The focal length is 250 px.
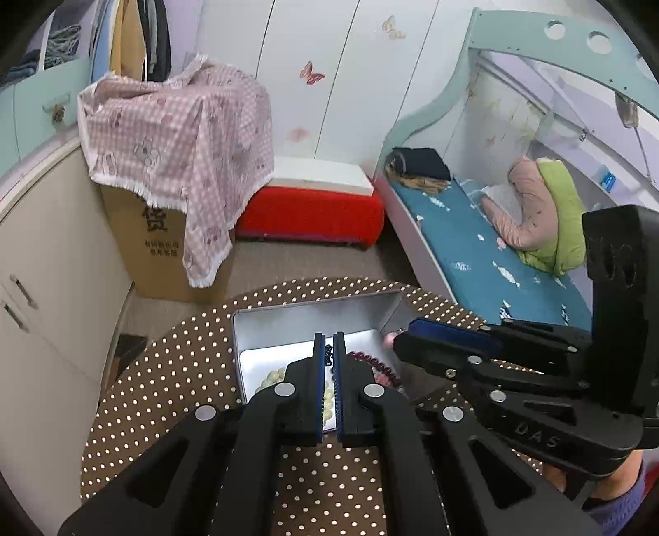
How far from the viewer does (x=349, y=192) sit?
122.9cm

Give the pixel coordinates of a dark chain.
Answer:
[328,356]

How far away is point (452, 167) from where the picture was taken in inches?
58.62

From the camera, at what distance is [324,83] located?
3.444ft

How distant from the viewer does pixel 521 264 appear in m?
1.04

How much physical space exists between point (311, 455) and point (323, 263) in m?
1.22

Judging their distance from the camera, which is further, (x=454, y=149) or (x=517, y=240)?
(x=454, y=149)

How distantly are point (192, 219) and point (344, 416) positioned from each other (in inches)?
25.92

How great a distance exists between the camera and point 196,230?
0.61 metres

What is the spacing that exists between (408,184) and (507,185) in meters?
0.65

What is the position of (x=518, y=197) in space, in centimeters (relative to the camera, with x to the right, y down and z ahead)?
(106.1, -44.5, 109.9)

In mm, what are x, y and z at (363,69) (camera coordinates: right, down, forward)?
(171, -1082, 1001)

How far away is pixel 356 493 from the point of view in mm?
149

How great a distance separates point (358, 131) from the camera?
128.3 cm

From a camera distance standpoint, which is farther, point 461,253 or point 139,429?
point 461,253

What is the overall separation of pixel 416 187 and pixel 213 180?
1.03 m

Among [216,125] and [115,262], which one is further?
[115,262]

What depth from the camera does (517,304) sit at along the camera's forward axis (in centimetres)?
82.1
